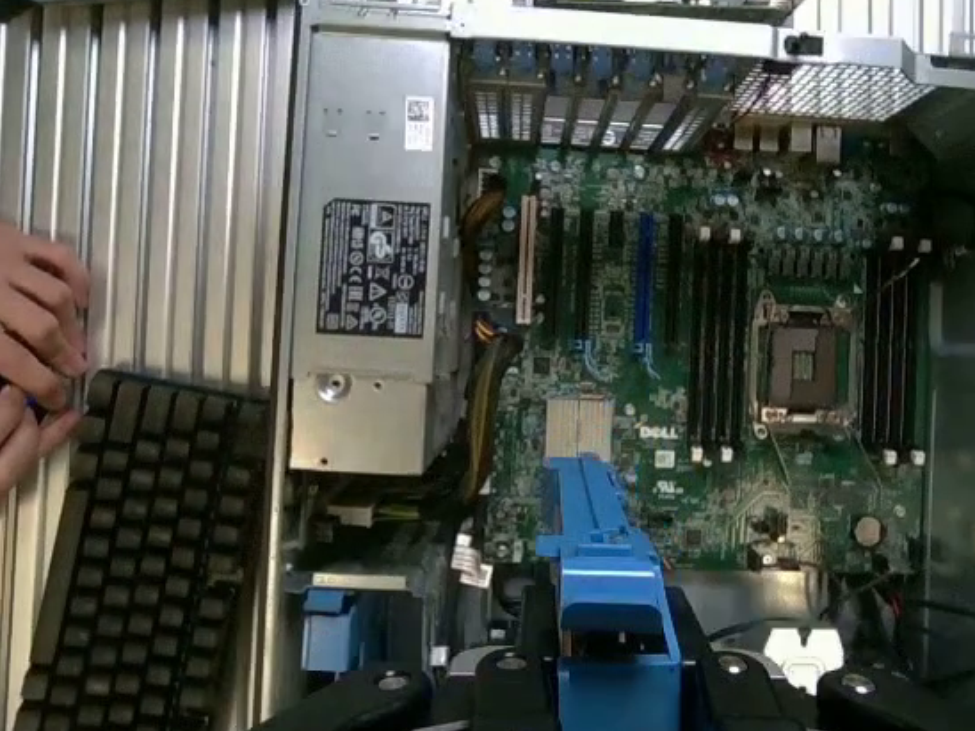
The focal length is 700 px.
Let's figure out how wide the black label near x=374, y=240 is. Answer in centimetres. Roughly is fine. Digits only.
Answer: 5
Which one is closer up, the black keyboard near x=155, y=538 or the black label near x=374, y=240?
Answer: black label
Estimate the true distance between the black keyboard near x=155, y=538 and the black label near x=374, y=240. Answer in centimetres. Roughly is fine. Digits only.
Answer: 28
